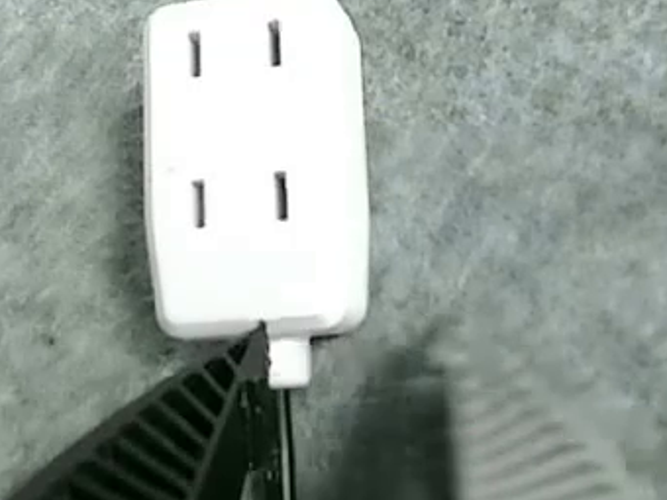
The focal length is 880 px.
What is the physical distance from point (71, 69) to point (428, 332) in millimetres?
80

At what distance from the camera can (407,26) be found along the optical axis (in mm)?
143

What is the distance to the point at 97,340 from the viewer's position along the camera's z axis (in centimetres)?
14.1

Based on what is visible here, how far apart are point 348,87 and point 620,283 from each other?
0.153 feet

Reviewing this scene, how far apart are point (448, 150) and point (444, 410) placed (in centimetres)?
3.9

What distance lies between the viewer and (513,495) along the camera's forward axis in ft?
0.30

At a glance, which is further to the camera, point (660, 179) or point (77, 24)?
point (77, 24)

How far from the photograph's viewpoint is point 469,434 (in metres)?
0.10

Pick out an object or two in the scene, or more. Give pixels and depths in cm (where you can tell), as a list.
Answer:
- thin black cord [291,493]
- white outlet block [254,161]: 12.0 cm

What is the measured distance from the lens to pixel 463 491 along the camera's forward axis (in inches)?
3.65

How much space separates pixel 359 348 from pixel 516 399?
0.03m

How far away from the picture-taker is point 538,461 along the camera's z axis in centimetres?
9.7

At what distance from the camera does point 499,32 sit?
0.14m

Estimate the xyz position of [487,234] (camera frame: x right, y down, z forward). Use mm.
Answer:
(23, -2, 131)

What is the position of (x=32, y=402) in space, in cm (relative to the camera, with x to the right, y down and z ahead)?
(-4.8, 2.4, 14.1)

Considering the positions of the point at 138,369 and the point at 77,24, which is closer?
the point at 138,369

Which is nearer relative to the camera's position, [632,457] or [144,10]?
[632,457]

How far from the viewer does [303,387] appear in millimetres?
126
